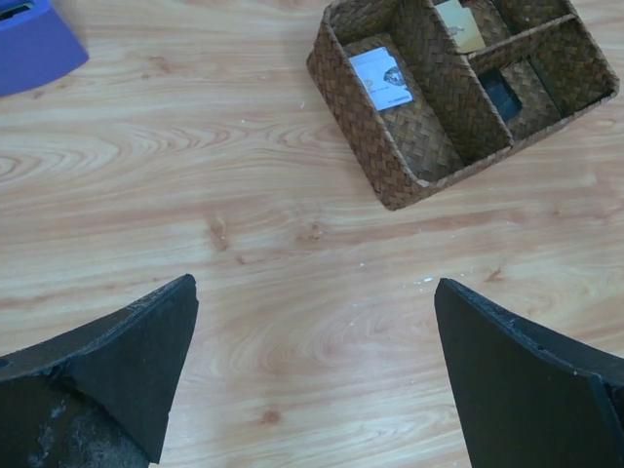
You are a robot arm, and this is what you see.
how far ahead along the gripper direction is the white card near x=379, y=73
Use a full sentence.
The along-axis distance from the fingertips to the white card near x=379, y=73 works out to 13.2 inches.
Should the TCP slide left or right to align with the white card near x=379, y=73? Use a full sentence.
With the gripper as reference, the white card near x=379, y=73 sits to the right.
